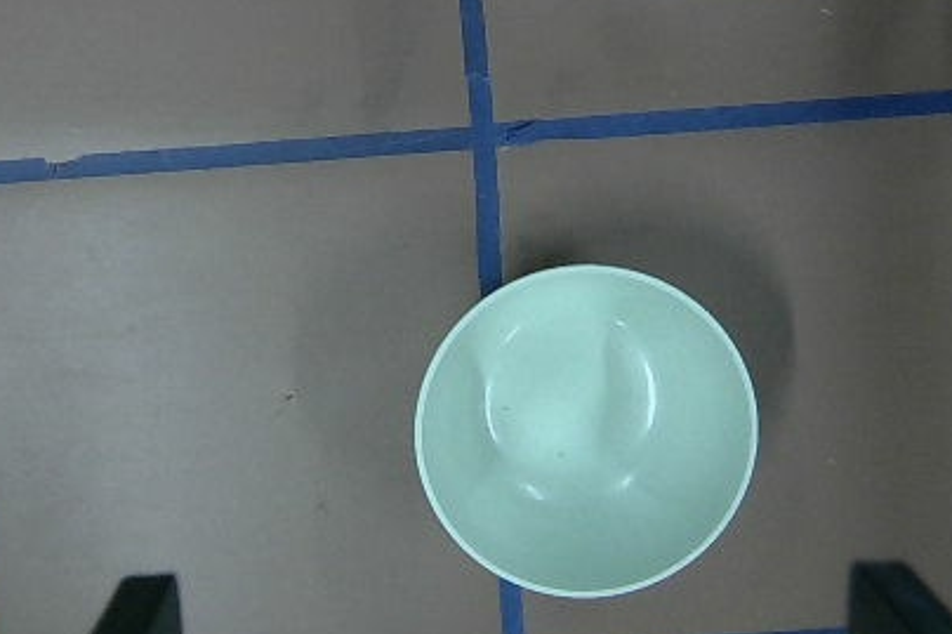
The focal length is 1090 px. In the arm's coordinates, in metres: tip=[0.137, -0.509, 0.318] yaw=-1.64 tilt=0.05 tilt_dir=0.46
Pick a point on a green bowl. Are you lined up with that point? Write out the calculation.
Green bowl: at (587, 408)
Spot straight below the gripper: (476, 310)
Offset right in the picture ~ 0.049 m
Offset up in the picture ~ -0.053 m
Picture right, in the arm's axes = (cos(yaw), sin(yaw)) = (cos(-1.64), sin(-1.64)) = (-0.069, -0.998)
Picture up, in the arm's axes = (-sin(yaw), cos(yaw)) = (0.998, -0.069)
Move = offset right * picture right + offset up * picture up = 0.049 * (-0.069, -0.998) + (-0.053) * (0.998, -0.069) = (-0.056, -0.045) m
Goal = tip + move = (0.137, -0.509) + (-0.056, -0.045) = (0.081, -0.554) m
Distance to move = sqrt((-0.056)**2 + (-0.045)**2) = 0.072 m
Lined up (within 0.02 m)? 0.072 >= 0.02, so no
